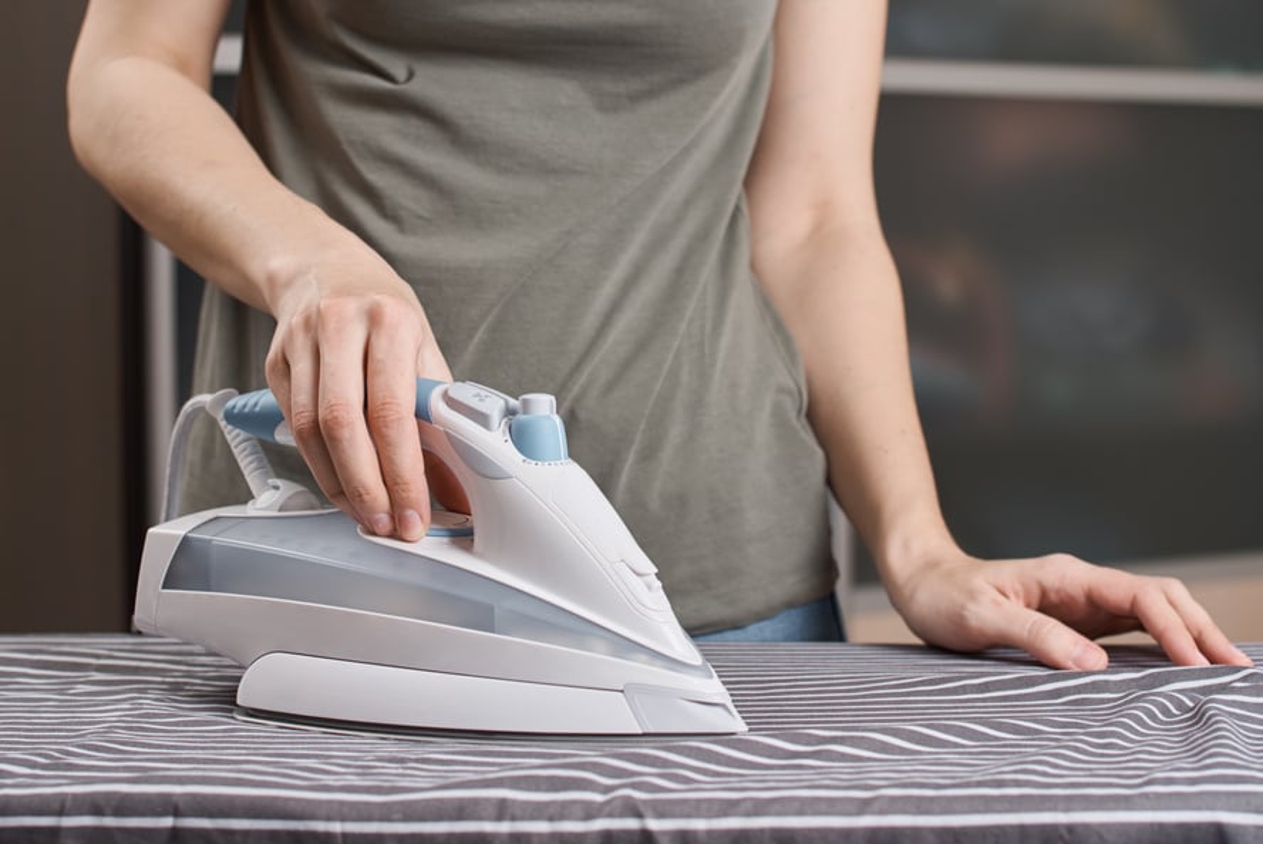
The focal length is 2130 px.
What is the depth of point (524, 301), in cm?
126.8
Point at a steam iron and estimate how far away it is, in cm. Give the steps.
Location: (434, 597)
Edges: (148, 541), (711, 669)
Apparent size = √((711 − 148)² + (669 − 541)²) = 577 px
True size ≈ 27.5 cm
Distance from the camera = focal length × true size ÷ apparent size = 2130 × 27.5 ÷ 577 = 101.5 cm
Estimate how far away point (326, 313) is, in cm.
101.5
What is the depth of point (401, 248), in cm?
125.5
